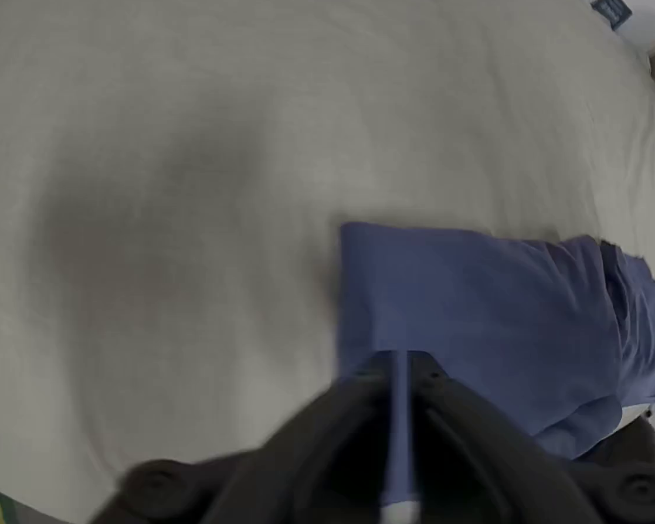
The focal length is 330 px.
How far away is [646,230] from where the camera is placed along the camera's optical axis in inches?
11.82

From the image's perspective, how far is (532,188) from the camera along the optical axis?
230mm

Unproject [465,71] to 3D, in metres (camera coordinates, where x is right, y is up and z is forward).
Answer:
(0.115, 0.165, 0.238)

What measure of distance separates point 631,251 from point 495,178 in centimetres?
23.6

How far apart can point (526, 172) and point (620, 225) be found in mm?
175

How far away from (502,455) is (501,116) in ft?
0.893

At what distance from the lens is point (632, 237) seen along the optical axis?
279 mm

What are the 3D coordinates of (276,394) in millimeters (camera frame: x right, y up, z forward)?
(-26, -63, 155)

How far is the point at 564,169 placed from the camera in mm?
253

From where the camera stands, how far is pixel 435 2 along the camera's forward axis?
0.823 ft

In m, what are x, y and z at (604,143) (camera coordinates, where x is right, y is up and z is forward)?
(0.352, 0.145, 0.304)

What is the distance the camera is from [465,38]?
251 millimetres

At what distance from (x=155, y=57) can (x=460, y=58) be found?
24.6 cm

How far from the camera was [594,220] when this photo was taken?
0.834 feet

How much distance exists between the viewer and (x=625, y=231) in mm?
276

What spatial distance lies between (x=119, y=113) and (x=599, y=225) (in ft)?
1.332

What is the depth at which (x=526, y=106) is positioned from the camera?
0.255 m

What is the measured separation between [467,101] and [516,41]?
0.176 metres
